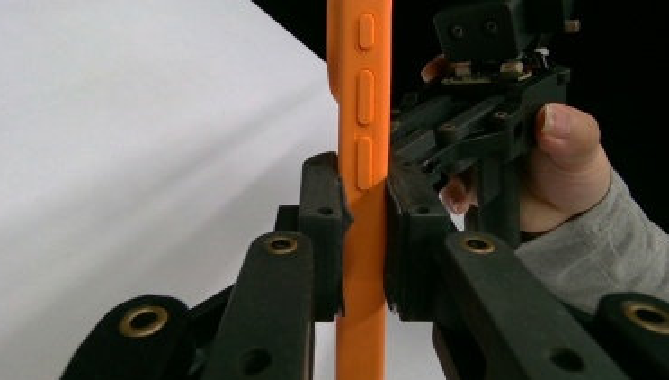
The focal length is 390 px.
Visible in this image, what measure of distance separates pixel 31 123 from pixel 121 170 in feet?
0.189

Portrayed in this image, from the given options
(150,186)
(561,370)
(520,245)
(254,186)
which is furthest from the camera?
(254,186)

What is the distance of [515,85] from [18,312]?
266 millimetres

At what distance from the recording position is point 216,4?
0.454 m

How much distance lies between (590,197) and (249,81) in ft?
1.013

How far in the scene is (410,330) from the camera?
11.57 inches

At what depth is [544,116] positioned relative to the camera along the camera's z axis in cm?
20.2

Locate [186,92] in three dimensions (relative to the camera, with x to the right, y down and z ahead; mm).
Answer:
(-126, -83, 328)

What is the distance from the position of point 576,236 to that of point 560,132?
0.100 meters

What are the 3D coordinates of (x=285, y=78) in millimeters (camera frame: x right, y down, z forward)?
(-55, -124, 433)

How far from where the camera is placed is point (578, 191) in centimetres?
24.3

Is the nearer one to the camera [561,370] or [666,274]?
[561,370]

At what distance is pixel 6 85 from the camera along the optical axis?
0.240 m

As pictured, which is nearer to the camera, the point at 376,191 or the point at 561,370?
the point at 561,370

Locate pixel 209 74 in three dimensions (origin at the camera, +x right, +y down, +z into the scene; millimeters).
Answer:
(-117, -108, 361)

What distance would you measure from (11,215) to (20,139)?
5.4cm

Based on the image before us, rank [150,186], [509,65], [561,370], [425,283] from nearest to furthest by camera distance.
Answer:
[561,370] → [425,283] → [509,65] → [150,186]

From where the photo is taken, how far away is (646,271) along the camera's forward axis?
27.6cm

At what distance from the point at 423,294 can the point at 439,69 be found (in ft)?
0.701

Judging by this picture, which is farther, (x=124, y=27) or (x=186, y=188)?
(x=124, y=27)

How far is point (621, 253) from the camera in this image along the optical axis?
268 mm

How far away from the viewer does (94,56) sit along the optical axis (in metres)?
0.296

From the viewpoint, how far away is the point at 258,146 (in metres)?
0.335
